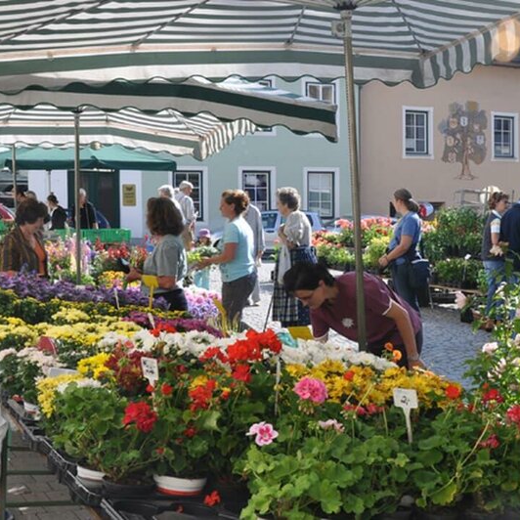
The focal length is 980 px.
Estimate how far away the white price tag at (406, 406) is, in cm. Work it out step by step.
Edge pixels: (409, 389), (409, 443)
Physical span ~ 14.3 cm
Span in pixels = 443 - 389 = 54 px
Depth = focal length * physical span / span in pixels = 980 * 14.3 / 54 = 259.5 cm
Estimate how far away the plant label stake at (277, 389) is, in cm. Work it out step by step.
Edge pixels: (279, 354), (275, 416)
Physical span ~ 18.4 cm
Span in pixels = sqrt((279 - 275)**2 + (416 - 354)**2) = 62 px
Depth = focal length * physical span / span in pixels = 980 * 18.4 / 62 = 290.8 cm
